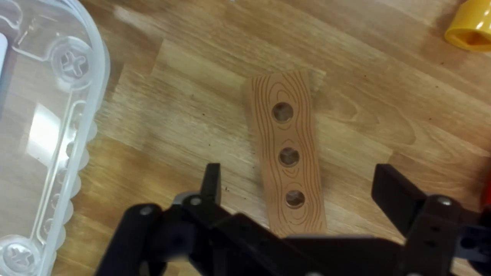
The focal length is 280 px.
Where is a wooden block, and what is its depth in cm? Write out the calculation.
Position in the image: (278, 92)
Edges: (259, 159), (317, 150)
Apparent span = sqrt((317 - 259)^2 + (159 - 150)^2) = 59 px
Real span: about 3.8 cm
Distance from the camera = focal length * real span / apparent span = 280 * 3.8 / 59 = 18.0 cm
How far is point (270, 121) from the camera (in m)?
0.184
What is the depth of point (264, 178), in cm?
19.0
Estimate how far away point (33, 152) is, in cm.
20.4
